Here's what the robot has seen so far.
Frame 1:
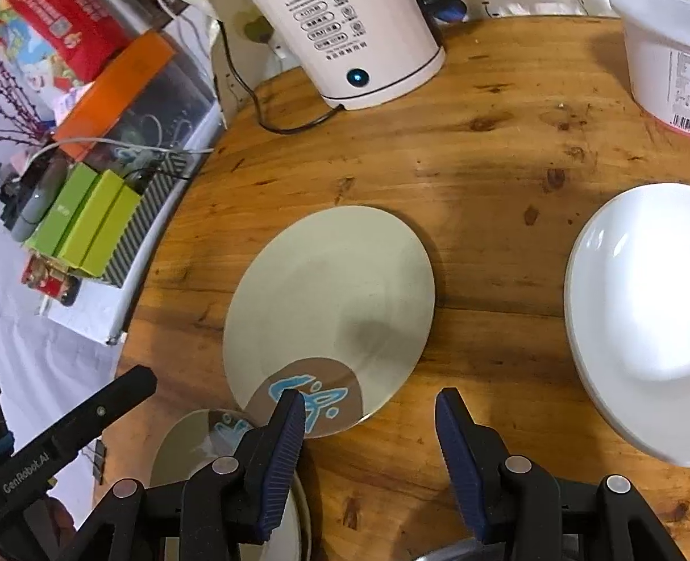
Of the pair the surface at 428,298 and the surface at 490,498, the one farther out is the surface at 428,298.
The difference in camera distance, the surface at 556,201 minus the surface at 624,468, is 0.08m.
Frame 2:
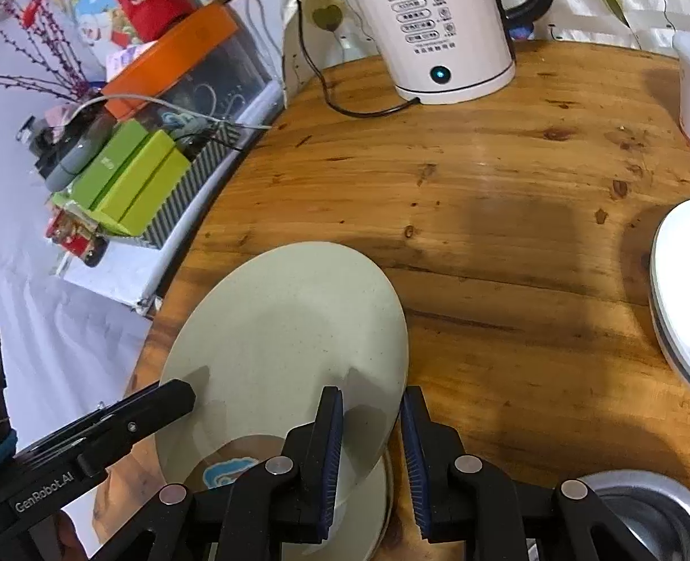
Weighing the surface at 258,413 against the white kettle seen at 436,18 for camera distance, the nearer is the surface at 258,413.
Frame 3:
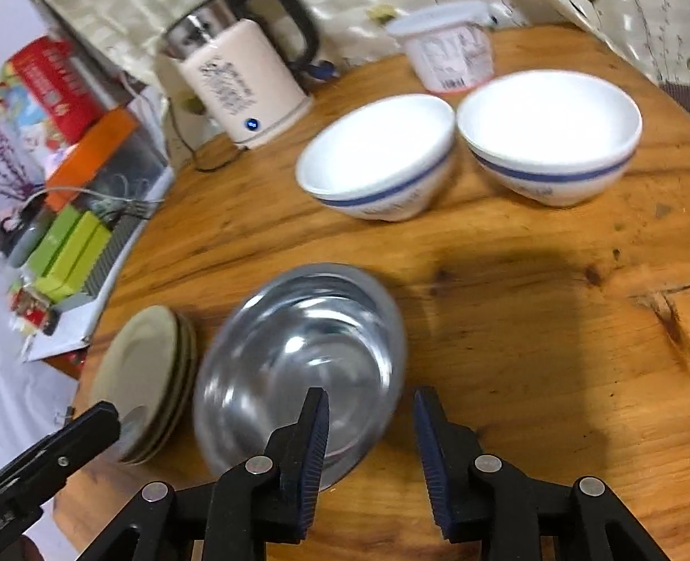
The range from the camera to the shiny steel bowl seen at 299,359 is 0.21m.
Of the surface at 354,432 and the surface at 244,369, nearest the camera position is the surface at 354,432.
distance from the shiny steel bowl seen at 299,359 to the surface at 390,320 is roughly 0.08m
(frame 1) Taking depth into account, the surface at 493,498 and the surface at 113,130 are 0.64m apart.
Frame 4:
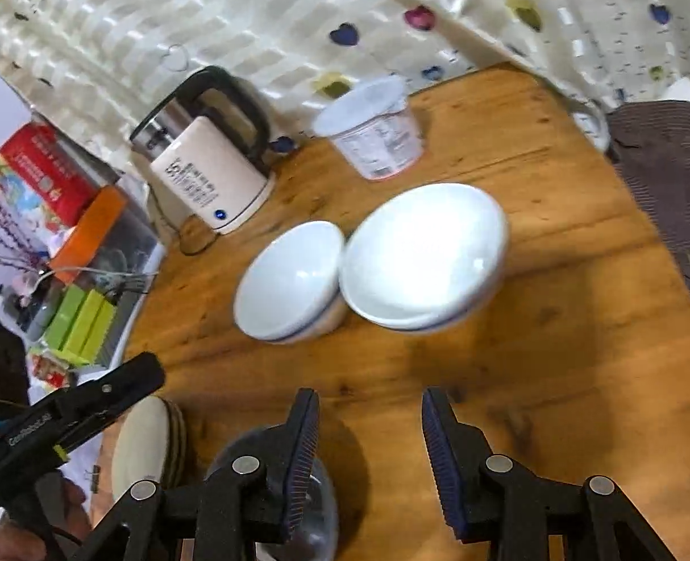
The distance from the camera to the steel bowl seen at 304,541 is 0.19m.
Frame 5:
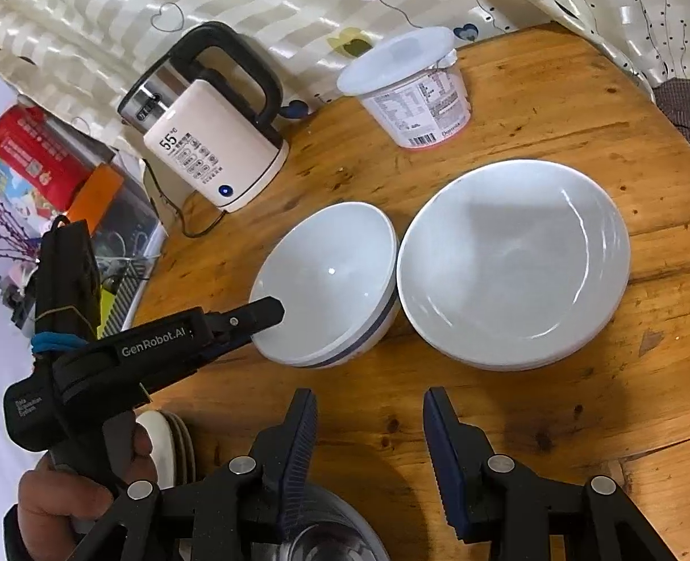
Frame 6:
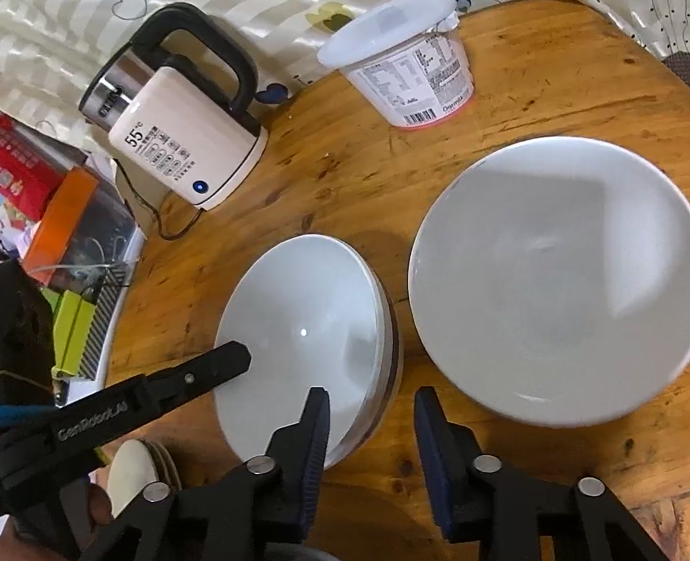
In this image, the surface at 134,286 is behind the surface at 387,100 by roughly 0.27m.
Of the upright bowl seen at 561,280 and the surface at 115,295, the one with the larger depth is the surface at 115,295.
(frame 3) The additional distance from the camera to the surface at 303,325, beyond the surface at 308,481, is 0.13m.
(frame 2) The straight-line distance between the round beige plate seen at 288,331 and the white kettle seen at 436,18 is 0.29m.
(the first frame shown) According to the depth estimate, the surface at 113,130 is 0.44m from the camera.
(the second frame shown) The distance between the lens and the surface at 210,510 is 0.06m.
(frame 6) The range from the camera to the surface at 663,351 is 0.07m.
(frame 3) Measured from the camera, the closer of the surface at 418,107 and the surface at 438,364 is the surface at 438,364.
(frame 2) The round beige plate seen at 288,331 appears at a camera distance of 0.16m.
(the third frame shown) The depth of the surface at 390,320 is 0.15m.
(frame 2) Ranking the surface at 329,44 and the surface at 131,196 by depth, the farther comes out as the surface at 329,44.
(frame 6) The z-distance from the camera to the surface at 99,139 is 0.44m.
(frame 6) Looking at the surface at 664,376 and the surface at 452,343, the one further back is the surface at 452,343.
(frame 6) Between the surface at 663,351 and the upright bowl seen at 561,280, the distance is 0.07m.
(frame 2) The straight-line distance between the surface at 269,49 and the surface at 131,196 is 0.38m.
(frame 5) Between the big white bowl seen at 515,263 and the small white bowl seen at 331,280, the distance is 0.12m.
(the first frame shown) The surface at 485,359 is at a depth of 0.16m.
